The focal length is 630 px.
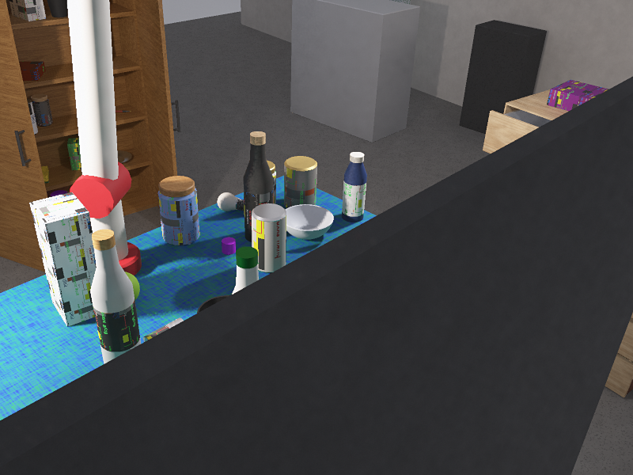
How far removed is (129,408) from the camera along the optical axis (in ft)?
0.81

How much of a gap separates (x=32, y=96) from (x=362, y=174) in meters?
1.73

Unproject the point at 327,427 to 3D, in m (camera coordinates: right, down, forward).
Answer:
(0.007, 0.116, 0.383)

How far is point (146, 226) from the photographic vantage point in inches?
108.53

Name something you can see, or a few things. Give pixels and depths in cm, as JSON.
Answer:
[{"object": "bottle", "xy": [256, 180], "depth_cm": 123.2}, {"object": "bulb", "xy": [229, 202], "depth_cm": 139.2}, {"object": "jar", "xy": [179, 210], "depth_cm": 123.7}]

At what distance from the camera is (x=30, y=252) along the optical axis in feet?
7.91

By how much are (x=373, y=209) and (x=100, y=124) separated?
6.703ft

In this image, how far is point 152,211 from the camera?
2.87 meters

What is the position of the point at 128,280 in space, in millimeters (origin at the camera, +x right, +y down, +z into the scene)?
(-278, 64, 923)

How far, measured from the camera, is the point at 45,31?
2.45m

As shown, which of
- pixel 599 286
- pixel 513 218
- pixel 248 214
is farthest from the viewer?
pixel 248 214

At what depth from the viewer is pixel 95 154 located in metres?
1.05

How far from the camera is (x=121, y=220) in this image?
45.08 inches

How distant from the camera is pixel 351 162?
4.393 ft

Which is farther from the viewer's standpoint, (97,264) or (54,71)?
(54,71)

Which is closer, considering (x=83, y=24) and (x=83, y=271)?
(x=83, y=24)

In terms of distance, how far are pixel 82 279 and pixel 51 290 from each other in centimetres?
9.3

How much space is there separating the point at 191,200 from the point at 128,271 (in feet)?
0.61
